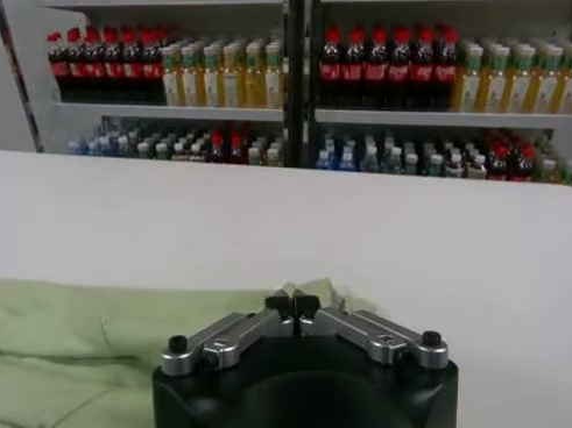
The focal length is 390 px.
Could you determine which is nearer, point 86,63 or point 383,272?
point 383,272

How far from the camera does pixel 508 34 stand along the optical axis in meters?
1.408

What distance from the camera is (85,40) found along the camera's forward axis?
4.516ft

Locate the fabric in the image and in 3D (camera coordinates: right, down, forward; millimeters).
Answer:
[57,336], at (-189, 102, 315)

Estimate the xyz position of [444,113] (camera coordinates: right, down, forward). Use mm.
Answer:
(502, -319, 1229)

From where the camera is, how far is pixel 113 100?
1.407 meters

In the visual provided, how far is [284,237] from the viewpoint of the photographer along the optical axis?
18.15 inches

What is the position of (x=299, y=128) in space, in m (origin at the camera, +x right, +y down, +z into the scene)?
(0.045, -0.277, 1.259)

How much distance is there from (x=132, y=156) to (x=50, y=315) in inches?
49.76

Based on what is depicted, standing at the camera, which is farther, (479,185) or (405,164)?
(405,164)

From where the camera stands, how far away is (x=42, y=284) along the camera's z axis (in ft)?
1.256

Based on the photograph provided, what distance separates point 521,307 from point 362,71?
3.434ft

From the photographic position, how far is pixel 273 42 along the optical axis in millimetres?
1297

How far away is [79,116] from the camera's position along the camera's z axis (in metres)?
1.633

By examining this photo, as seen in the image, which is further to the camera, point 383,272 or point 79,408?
point 383,272

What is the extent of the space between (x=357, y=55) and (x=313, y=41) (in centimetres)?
14.6

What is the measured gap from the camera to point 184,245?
1.463ft

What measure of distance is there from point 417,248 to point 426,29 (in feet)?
3.477
